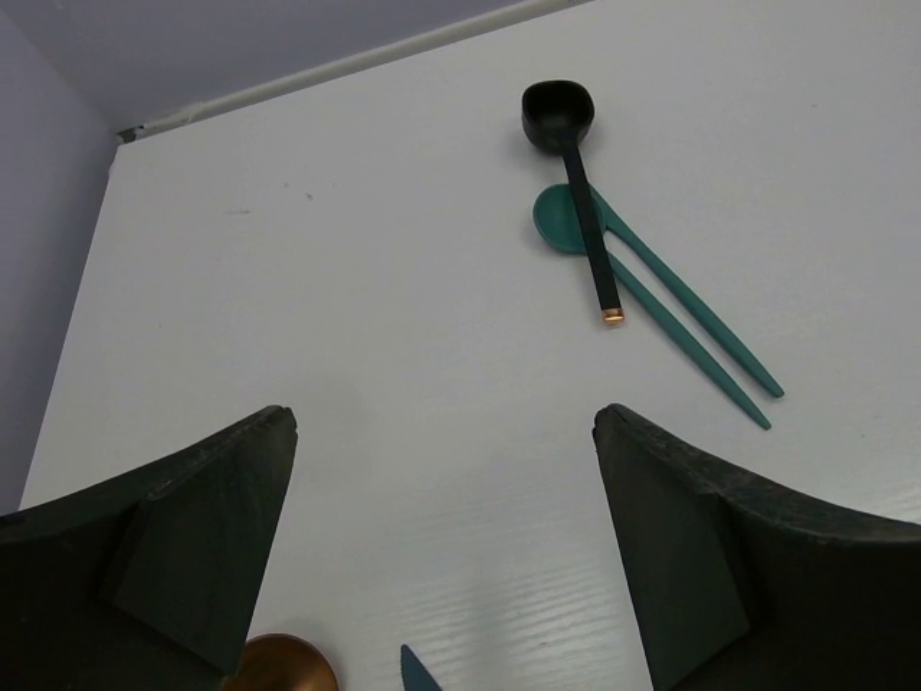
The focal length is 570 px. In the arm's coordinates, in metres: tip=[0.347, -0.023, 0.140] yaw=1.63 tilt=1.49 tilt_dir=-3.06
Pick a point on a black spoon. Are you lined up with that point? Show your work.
Black spoon: at (557, 108)
Where the gripper would land if lowered straight down: (517, 544)
Offset right in the image ≈ 0.047 m
Offset up in the image ≈ 0.265 m
Image right, in the arm's axes = (cos(yaw), sin(yaw)) = (cos(1.63), sin(1.63)) = (-0.059, 0.998)
Image up, in the arm's axes = (-sin(yaw), cos(yaw)) = (-0.998, -0.059)
Move = offset right × image right + offset up × image up = 0.047 × (-0.059, 0.998) + 0.265 × (-0.998, -0.059) = (-0.267, 0.031) m
Target = tip + move = (0.347, -0.023) + (-0.267, 0.031) = (0.080, 0.008) m
Length of the move = √((-0.267)² + 0.031²) = 0.269 m
Lined up (within 0.02 m)? 0.269 ≥ 0.02, so no
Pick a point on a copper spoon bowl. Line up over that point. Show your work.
Copper spoon bowl: at (279, 661)
Where the gripper would land if lowered straight down: (517, 544)
Offset right in the image ≈ -0.097 m
Offset up in the image ≈ -0.046 m
Image right, in the arm's axes = (cos(yaw), sin(yaw)) = (cos(1.63), sin(1.63)) = (-0.059, 0.998)
Image up, in the arm's axes = (-sin(yaw), cos(yaw)) = (-0.998, -0.059)
Move = offset right × image right + offset up × image up = -0.097 × (-0.059, 0.998) + (-0.046) × (-0.998, -0.059) = (0.052, -0.094) m
Target = tip + move = (0.347, -0.023) + (0.052, -0.094) = (0.399, -0.117) m
Length of the move = √(0.052² + (-0.094)²) = 0.107 m
Lined up to begin with (within 0.02 m)? 0.107 ≥ 0.02, so no
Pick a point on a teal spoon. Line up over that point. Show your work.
Teal spoon: at (554, 212)
Where the gripper would land if lowered straight down: (517, 544)
Offset right in the image ≈ 0.036 m
Offset up in the image ≈ 0.182 m
Image right, in the arm's axes = (cos(yaw), sin(yaw)) = (cos(1.63), sin(1.63)) = (-0.059, 0.998)
Image up, in the arm's axes = (-sin(yaw), cos(yaw)) = (-0.998, -0.059)
Move = offset right × image right + offset up × image up = 0.036 × (-0.059, 0.998) + 0.182 × (-0.998, -0.059) = (-0.184, 0.025) m
Target = tip + move = (0.347, -0.023) + (-0.184, 0.025) = (0.163, 0.002) m
Length of the move = √((-0.184)² + 0.025²) = 0.186 m
Lined up to begin with (within 0.02 m)? 0.186 ≥ 0.02, so no
